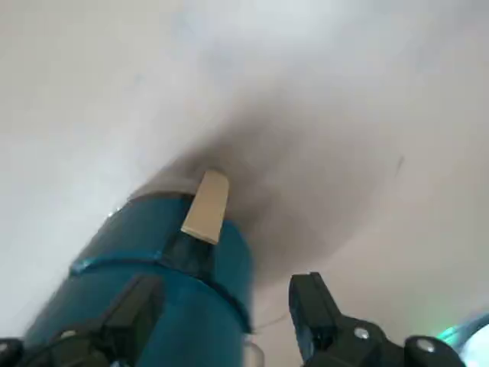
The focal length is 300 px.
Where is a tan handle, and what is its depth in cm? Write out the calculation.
Position in the image: (207, 202)
Edge pixels: (194, 199), (225, 212)
Span in the image = √((225 - 194)² + (212 - 199)²) = 34 px
True span ≈ 3.5 cm
Distance = focal length · true span / span in the image = 300 · 3.5 / 34 = 30.9 cm
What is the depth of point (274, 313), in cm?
49.0
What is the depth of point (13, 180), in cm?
39.5
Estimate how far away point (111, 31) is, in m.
0.317
